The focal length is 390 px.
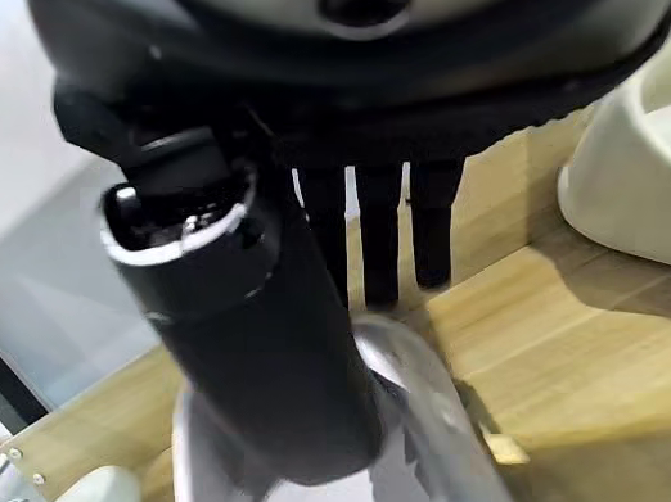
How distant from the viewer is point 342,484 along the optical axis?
0.454 ft

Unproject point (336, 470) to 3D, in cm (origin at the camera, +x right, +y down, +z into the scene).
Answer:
(0.0, 4.8, 8.3)

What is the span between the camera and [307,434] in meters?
0.07

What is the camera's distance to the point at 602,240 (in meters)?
0.17

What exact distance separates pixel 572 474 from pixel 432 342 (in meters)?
0.10

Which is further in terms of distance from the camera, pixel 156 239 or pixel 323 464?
pixel 323 464

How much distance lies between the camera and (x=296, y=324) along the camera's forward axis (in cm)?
6.3

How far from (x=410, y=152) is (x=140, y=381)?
0.30m

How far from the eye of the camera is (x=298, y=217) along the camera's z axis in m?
0.06

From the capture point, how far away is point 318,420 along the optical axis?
0.07 meters

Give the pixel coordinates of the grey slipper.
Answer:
(429, 455)

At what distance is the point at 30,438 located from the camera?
316mm

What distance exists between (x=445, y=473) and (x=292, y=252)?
86 mm

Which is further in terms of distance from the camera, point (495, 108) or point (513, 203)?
point (513, 203)

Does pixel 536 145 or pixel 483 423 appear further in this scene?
pixel 536 145

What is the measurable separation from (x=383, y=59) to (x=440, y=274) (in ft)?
0.33

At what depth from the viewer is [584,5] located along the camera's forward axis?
4.5 centimetres

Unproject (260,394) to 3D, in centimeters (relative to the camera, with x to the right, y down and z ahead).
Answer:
(-1.3, 2.5, 6.7)
